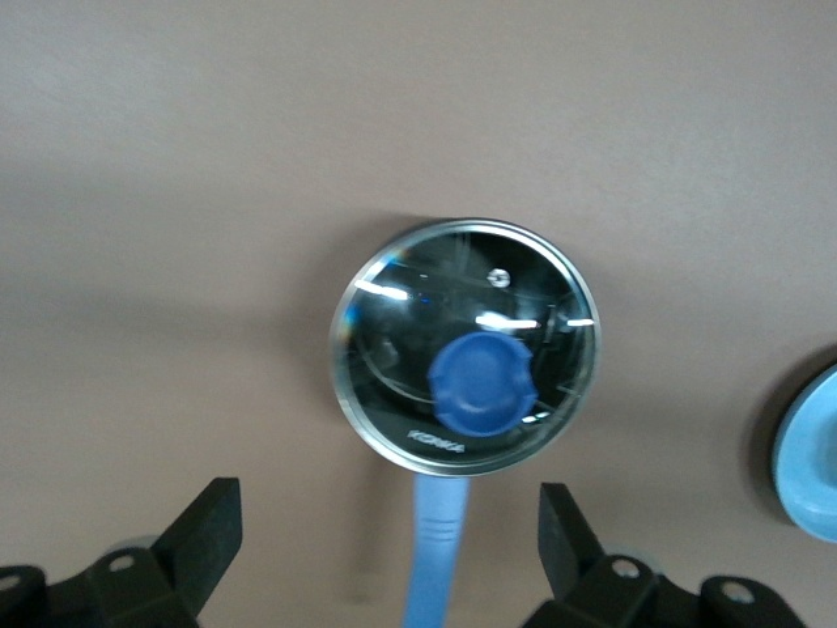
Prompt: If the blue plate at pixel <806, 441> were dragged vertically to the bottom of the photo, would the bottom-left quarter contain it?
Response: no

Prompt: Suppose a robot must pull the blue plate at pixel <806, 441>, not push it, so it ends up further off-centre in the image. Which side of the blue plate at pixel <806, 441> should the gripper hold, right or left?
Response: right

